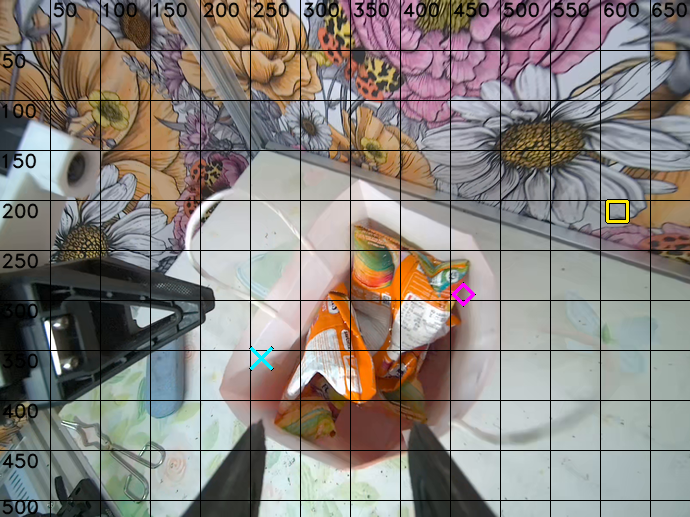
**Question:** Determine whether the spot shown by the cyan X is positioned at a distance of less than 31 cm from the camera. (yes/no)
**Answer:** Yes.

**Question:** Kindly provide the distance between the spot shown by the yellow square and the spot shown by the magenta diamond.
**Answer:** About 34.4 cm.

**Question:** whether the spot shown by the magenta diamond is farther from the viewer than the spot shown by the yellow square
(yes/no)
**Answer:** No.

